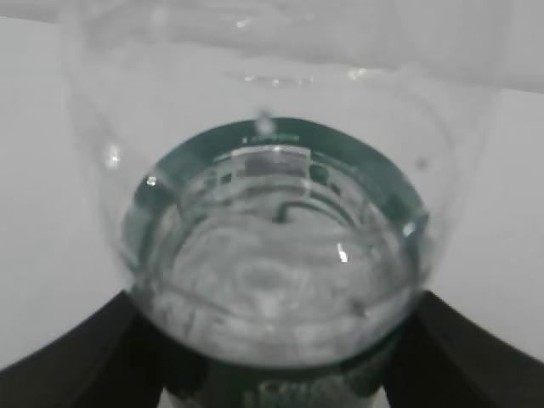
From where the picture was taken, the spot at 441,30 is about 0.327 meters away.
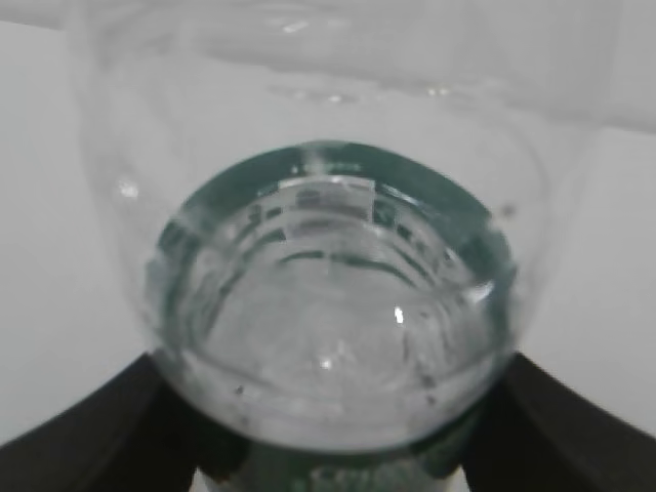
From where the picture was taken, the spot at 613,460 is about 0.064 meters away.
